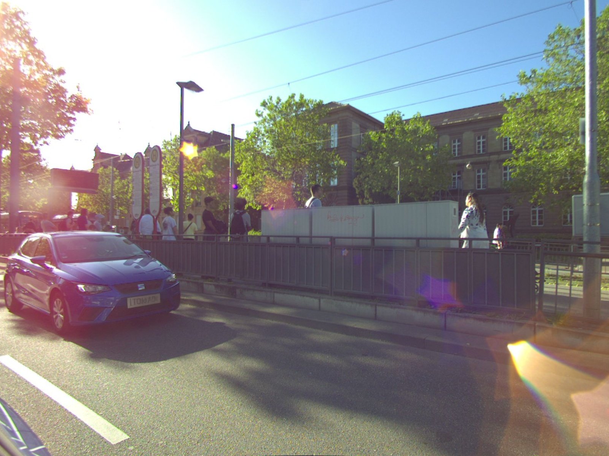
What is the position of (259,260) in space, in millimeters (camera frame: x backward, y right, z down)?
(-7075, -842, 580)

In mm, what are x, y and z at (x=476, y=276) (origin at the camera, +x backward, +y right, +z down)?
(-4748, 2161, 595)

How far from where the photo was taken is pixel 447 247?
4985 mm

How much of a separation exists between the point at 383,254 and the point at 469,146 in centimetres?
4970

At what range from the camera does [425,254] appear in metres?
5.16

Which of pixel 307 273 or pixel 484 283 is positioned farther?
pixel 307 273

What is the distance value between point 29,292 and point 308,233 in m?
4.65

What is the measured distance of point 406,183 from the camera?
27.0m

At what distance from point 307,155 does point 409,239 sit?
35.0 metres

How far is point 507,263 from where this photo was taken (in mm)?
4535

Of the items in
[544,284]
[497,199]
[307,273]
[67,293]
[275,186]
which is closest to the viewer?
[544,284]

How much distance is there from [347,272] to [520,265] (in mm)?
2390

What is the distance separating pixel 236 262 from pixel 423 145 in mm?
24920

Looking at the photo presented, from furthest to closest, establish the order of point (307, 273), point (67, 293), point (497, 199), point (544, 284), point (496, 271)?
1. point (497, 199)
2. point (307, 273)
3. point (67, 293)
4. point (496, 271)
5. point (544, 284)

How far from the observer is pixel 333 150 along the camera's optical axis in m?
45.9

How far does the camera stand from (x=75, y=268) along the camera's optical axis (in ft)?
18.8

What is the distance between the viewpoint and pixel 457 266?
194 inches

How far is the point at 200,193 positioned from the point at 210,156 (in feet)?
17.5

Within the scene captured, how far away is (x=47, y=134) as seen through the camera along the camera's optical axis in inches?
794

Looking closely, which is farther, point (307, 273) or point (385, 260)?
point (307, 273)

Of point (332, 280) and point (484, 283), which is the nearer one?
point (484, 283)

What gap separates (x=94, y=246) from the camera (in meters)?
7.46

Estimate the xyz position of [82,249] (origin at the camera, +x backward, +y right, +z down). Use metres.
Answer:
(-8.34, -4.84, 0.46)
